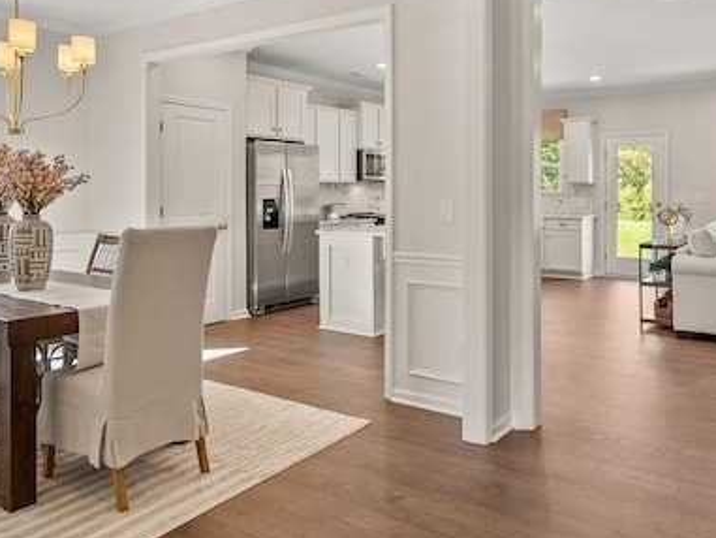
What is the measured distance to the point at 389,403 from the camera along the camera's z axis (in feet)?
12.5

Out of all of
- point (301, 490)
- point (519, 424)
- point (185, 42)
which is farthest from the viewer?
point (185, 42)

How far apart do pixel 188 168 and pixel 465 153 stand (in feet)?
11.2

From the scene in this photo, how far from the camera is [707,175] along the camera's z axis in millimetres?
8088

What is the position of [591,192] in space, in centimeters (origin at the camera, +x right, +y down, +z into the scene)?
(350, -114, 914)

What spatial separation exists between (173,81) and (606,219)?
639 cm

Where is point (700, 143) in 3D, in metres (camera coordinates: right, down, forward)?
(4.63, -1.69, 8.09)

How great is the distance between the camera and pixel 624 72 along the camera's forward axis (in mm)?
7387

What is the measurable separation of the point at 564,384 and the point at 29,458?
2980 mm

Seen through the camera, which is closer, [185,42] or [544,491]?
[544,491]

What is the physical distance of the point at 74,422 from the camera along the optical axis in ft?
8.93

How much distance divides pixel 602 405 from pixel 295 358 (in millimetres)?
2234

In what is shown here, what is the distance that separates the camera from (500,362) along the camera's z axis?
10.8ft

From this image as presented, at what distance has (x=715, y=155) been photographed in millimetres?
7989

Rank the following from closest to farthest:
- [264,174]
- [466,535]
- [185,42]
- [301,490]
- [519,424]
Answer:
[466,535] < [301,490] < [519,424] < [185,42] < [264,174]

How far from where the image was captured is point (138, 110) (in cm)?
535

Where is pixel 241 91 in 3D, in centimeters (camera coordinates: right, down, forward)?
(-113, -176, 620)

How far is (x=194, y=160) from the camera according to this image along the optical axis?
585 cm

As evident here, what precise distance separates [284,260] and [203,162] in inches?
53.2

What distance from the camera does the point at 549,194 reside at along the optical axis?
371 inches

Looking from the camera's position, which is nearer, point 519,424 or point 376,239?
point 519,424

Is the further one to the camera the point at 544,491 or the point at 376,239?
the point at 376,239

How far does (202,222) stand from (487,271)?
358 cm
